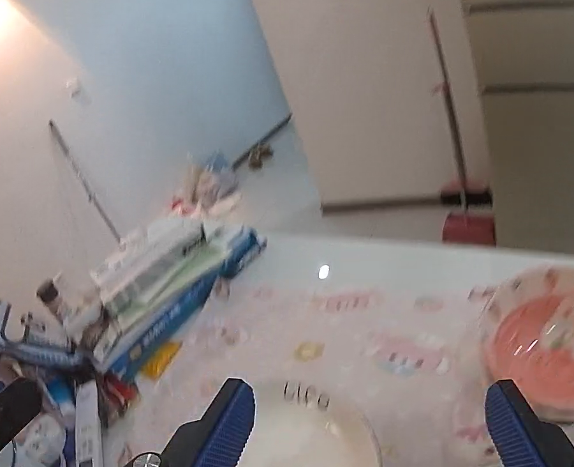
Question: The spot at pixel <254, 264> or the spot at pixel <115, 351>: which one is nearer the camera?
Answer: The spot at pixel <115, 351>.

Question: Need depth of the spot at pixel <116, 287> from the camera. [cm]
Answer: 51.6cm.

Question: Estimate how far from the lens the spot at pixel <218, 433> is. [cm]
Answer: 8.8cm.

